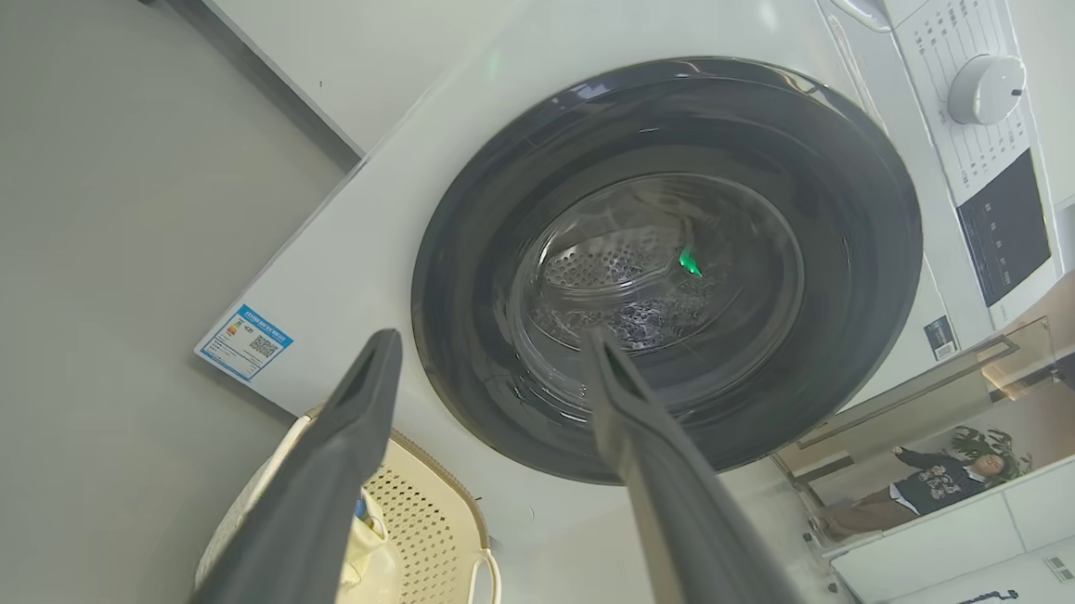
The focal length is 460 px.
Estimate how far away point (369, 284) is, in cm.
46.5
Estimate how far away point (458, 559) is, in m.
0.572
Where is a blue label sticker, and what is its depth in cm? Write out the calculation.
Location: (247, 342)
Opposite edges: (225, 324), (266, 364)
Size in the image = sqrt((266 - 225)^2 + (364 - 324)^2) = 57 px
Actual size ≈ 6.4 cm
Depth = focal length * actual size / size in the image = 460 * 6.4 / 57 = 51.6 cm
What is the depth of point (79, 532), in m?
0.390
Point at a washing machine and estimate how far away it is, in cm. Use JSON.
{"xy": [718, 169], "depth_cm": 38.3}
